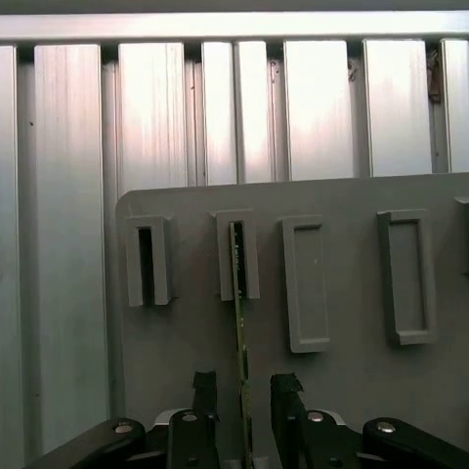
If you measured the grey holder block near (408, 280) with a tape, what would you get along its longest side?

5.8 cm.

